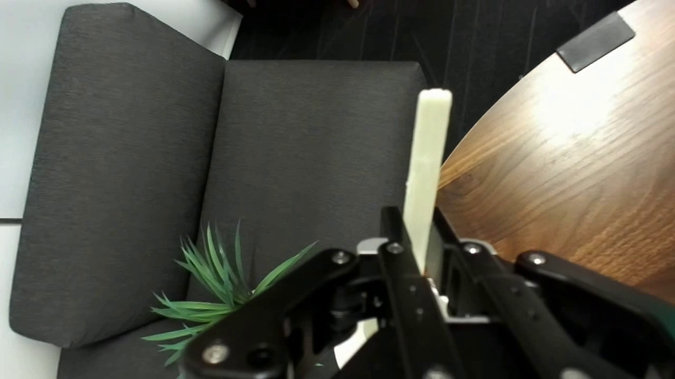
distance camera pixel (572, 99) 31.5 cm
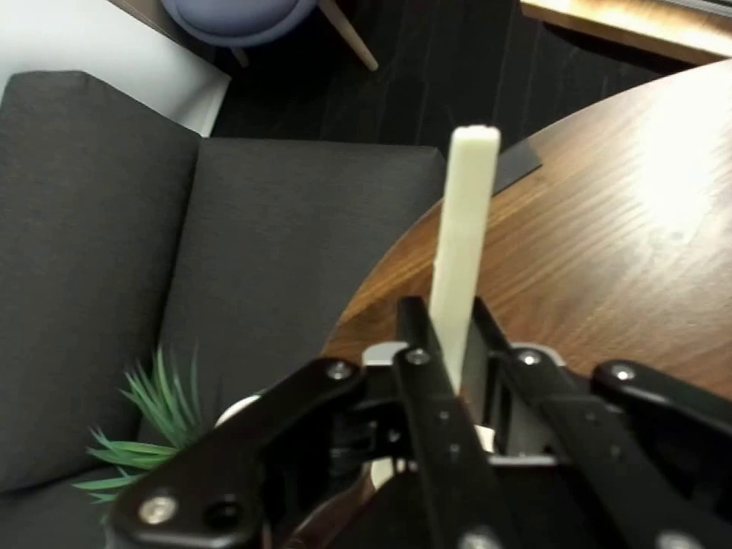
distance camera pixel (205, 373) 128.1 cm
